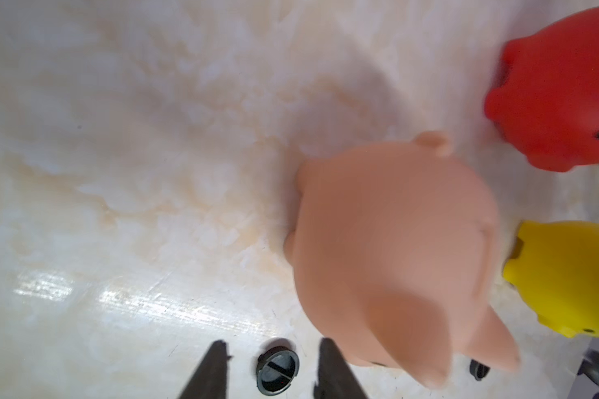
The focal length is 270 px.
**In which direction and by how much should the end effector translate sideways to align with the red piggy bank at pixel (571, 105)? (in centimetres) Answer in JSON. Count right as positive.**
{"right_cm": 22.3}

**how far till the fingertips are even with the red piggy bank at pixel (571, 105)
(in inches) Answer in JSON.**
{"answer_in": 5.8}

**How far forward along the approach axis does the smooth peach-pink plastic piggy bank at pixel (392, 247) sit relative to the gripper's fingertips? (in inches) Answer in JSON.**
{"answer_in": 1.2}

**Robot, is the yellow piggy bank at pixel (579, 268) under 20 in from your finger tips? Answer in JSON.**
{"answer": true}

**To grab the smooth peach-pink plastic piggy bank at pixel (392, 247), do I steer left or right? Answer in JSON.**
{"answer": "right"}

